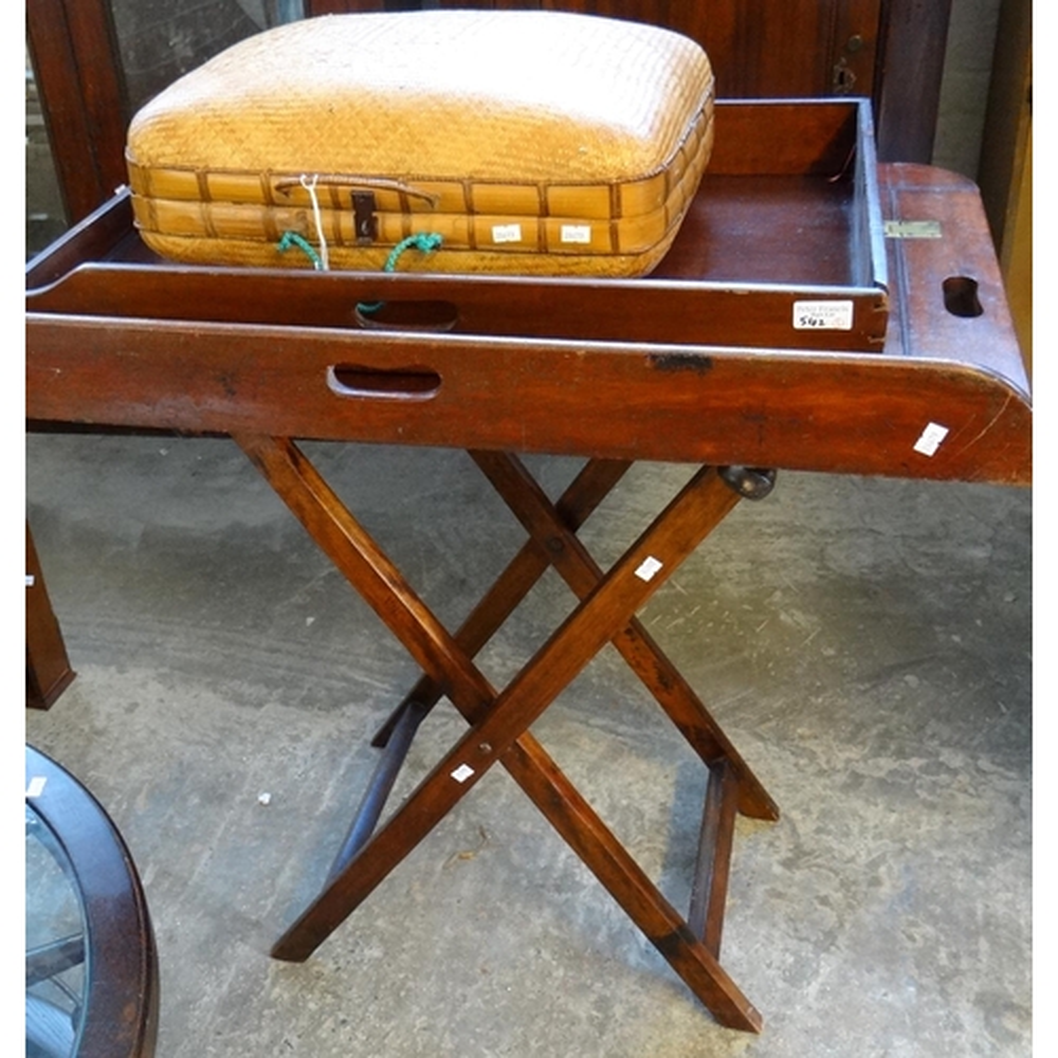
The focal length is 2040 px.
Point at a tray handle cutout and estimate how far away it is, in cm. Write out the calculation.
Pixel: (384, 381)
Edges: (329, 379), (439, 386)
Apparent span = √((439 - 329)² + (386 - 379)²) = 110 px
Actual span ≈ 9.3 cm
Distance from the camera = focal length × actual span / apparent span = 2040 × 9.3 / 110 = 172.5 cm
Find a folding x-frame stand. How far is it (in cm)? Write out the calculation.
Pixel: (536, 695)
Edges: (290, 441), (726, 1025)
Apparent span = √((726 - 290)² + (1025 - 441)²) = 729 px
Actual span ≈ 69.2 cm
Distance from the camera = focal length × actual span / apparent span = 2040 × 69.2 / 729 = 193.6 cm
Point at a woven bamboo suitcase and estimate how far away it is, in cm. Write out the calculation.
Pixel: (428, 147)
Edges: (128, 159), (712, 130)
Apparent span = √((712 - 128)² + (159 - 130)²) = 585 px
Actual span ≈ 48.9 cm
Distance from the camera = focal length × actual span / apparent span = 2040 × 48.9 / 585 = 170.5 cm
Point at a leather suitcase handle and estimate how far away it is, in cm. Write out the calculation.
Pixel: (356, 185)
Edges: (278, 180), (439, 195)
Apparent span = √((439 - 278)² + (195 - 180)²) = 162 px
Actual span ≈ 13.4 cm
Distance from the camera = focal length × actual span / apparent span = 2040 × 13.4 / 162 = 168.7 cm
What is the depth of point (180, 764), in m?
2.37
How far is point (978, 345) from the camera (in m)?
1.65
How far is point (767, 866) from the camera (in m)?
2.18
